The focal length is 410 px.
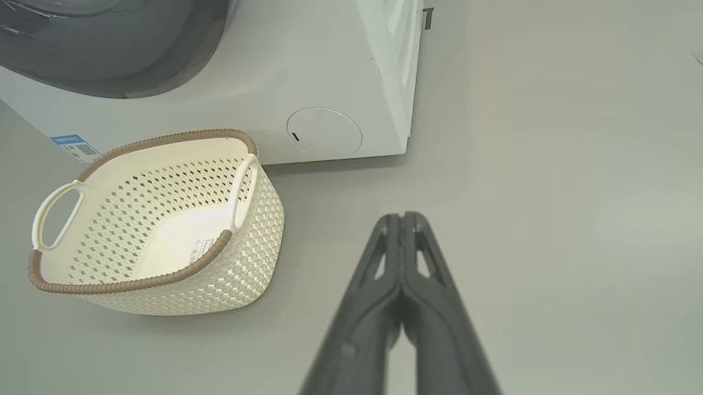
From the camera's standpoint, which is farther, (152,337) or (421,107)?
(421,107)

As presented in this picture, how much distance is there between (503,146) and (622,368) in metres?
0.313

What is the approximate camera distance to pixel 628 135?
514mm

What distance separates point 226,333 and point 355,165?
28.8 centimetres

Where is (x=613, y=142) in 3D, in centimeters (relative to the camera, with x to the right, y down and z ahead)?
(35.6, -7.4, 51.6)

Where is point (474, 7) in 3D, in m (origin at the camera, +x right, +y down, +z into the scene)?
(0.247, -0.384, 0.786)

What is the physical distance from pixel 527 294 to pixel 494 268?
0.047 m

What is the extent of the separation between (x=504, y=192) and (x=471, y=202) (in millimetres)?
46

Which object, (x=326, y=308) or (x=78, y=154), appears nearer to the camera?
(x=326, y=308)

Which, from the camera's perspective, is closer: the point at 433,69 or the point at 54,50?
the point at 54,50

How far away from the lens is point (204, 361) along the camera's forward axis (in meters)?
0.536

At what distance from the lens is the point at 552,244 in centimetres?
46.7

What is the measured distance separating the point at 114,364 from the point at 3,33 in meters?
0.420

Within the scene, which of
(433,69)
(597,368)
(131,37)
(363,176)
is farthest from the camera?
(433,69)

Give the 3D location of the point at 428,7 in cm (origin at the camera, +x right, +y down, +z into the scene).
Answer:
(16.0, -40.1, 83.3)

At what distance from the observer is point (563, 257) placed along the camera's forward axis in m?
0.454

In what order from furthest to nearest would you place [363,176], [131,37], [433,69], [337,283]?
[433,69], [363,176], [337,283], [131,37]

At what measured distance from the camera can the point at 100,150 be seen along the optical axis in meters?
0.706

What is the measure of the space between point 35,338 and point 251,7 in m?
0.586

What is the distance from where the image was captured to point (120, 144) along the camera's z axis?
2.228 ft

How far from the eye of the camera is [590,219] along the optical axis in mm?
468

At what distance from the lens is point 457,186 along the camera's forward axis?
55.7 cm

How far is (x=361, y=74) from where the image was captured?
0.478 m
